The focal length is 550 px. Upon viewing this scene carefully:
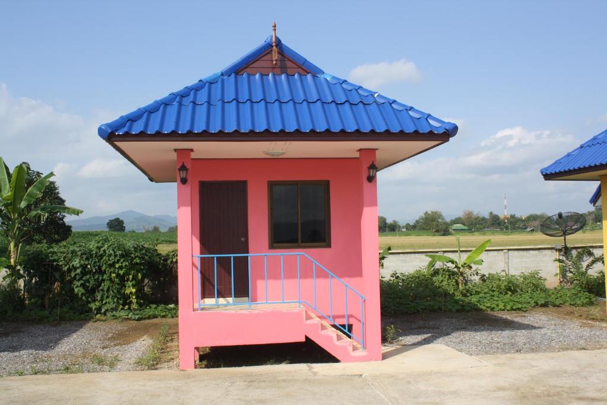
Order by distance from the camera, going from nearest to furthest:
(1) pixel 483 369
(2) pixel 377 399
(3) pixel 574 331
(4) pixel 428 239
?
(2) pixel 377 399 < (1) pixel 483 369 < (3) pixel 574 331 < (4) pixel 428 239

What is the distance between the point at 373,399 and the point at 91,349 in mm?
6425

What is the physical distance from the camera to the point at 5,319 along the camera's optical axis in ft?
43.0

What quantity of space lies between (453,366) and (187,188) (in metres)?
4.43

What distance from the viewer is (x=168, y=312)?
44.3 ft

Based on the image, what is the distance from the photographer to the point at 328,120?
303 inches

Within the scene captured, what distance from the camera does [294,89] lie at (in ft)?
28.4

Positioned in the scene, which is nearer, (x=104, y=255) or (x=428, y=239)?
(x=104, y=255)

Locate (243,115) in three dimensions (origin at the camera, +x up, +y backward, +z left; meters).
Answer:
(1.23, -7.68, 0.84)

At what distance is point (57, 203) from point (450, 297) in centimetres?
1721

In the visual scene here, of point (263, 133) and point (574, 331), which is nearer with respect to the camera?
point (263, 133)

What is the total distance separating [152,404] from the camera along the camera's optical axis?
5875 mm

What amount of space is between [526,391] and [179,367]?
456 centimetres

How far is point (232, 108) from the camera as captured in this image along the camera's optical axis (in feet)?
25.8

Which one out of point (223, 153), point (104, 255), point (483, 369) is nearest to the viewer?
point (483, 369)

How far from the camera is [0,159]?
1459cm

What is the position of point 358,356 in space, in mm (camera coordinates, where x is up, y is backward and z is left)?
(-2218, -7848, -798)

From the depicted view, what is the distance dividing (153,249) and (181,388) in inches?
348

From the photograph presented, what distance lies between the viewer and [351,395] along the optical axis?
6.15 metres

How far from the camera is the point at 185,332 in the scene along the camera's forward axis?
7.71 metres

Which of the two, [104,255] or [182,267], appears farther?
[104,255]

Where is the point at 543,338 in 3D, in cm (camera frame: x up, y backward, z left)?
(-252, -1014, -446)

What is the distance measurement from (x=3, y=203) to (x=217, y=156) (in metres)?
7.92
